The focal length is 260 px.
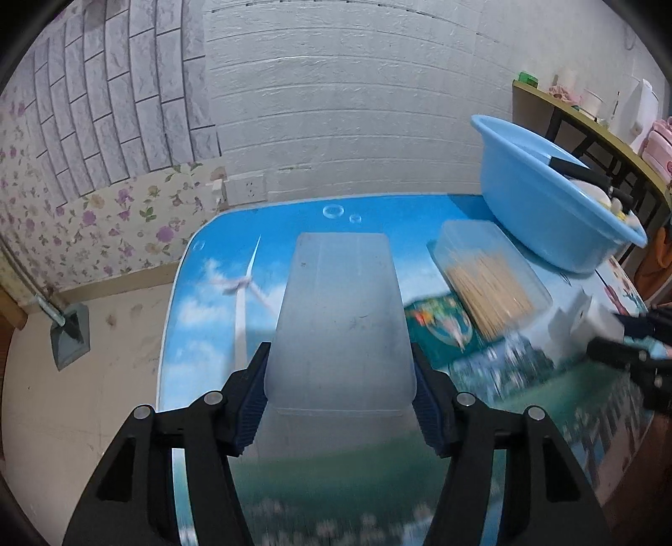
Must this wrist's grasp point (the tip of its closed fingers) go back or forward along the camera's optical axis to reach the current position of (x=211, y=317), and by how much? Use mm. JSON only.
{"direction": "forward", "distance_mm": 26}

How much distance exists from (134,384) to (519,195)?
100.4 centimetres

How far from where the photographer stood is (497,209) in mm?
221

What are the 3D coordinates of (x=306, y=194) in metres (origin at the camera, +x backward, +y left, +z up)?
(-0.729, 0.092, 0.256)

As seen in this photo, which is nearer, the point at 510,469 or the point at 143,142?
the point at 510,469

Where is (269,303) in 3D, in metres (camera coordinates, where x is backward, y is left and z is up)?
(-0.165, 0.045, -0.015)

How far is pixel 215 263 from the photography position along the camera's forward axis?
0.188 meters

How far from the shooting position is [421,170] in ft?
2.432

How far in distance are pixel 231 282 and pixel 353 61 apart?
60.0cm

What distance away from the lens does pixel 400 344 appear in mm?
105

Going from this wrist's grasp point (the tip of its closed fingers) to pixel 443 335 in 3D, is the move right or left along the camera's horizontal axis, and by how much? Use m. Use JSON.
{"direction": "right", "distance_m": 0.061}

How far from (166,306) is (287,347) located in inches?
35.74

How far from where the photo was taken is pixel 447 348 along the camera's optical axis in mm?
132

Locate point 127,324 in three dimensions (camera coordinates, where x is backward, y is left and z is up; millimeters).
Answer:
(-717, 783, -161)

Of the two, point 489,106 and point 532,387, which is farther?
point 489,106

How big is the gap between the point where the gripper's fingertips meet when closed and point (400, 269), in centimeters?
8.6

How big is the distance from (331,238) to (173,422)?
126mm

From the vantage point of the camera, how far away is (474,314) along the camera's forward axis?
152mm

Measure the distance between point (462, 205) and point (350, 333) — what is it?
0.225 metres

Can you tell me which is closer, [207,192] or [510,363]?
[510,363]

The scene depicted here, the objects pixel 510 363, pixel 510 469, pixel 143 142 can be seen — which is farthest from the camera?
pixel 143 142

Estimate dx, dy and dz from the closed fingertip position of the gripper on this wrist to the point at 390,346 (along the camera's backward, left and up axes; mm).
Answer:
(26, -22, 7)

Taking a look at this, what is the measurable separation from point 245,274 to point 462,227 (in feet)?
0.541

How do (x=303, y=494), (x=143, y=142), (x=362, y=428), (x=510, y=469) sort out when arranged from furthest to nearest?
(x=143, y=142) → (x=362, y=428) → (x=303, y=494) → (x=510, y=469)

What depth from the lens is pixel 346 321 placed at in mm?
111

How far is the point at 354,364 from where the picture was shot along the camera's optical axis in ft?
0.326

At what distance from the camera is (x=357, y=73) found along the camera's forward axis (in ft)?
1.558
